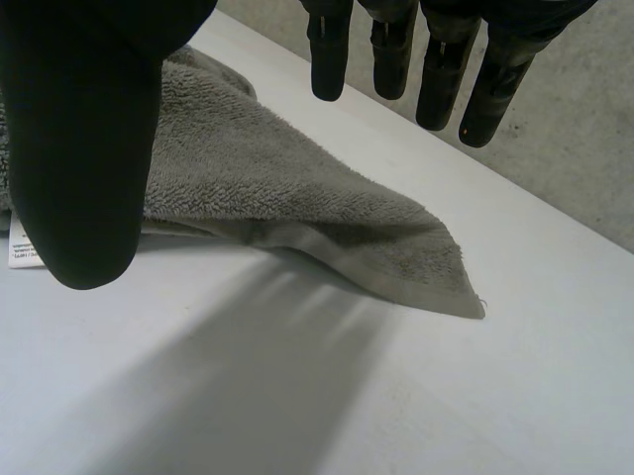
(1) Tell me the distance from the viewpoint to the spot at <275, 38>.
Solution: 80.3 centimetres, roughly.
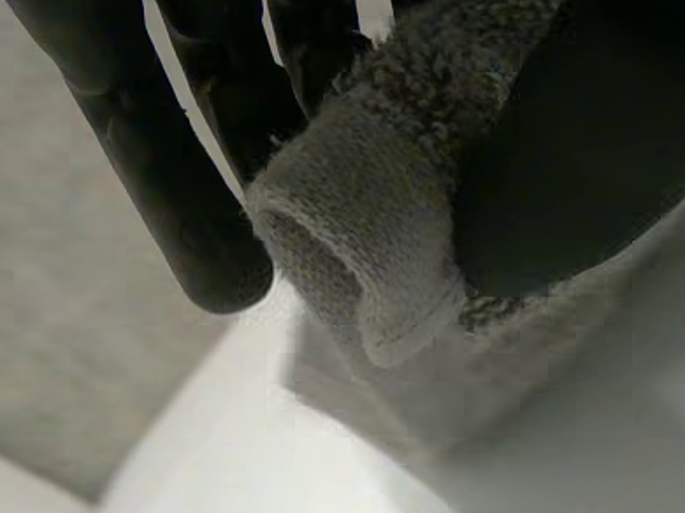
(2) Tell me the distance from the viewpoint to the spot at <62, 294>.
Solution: 63.2 centimetres, roughly.
